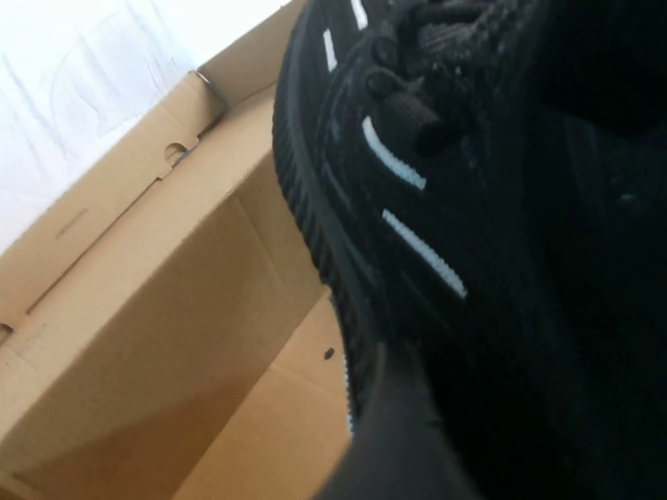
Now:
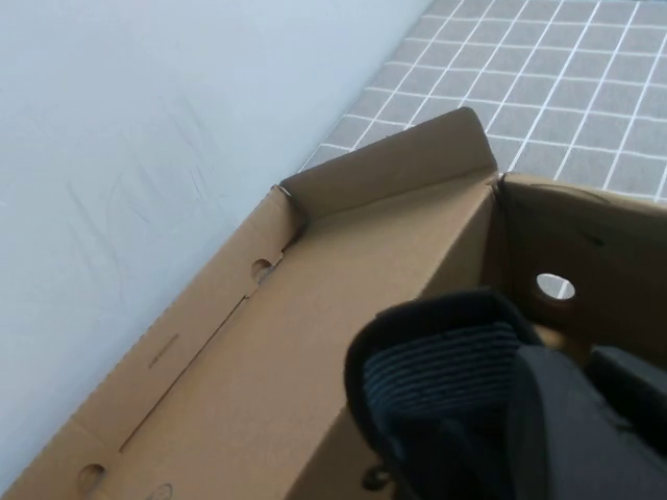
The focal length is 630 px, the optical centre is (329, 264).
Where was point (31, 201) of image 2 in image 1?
out of view
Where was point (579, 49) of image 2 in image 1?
out of view
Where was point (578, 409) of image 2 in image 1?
on the gripper
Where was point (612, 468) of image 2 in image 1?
on the gripper
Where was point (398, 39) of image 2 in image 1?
out of view
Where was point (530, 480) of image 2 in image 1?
on the gripper
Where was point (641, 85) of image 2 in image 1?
out of view
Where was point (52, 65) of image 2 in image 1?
out of view
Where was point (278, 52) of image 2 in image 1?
out of view
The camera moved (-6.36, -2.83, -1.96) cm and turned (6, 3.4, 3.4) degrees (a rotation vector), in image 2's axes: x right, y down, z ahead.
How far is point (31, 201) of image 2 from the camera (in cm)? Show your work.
Same point in image 1: out of view, so can't triangulate
Depth: about 40.2 cm
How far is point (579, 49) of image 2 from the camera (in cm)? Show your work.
Same point in image 1: out of view, so can't triangulate
Depth: about 66.6 cm
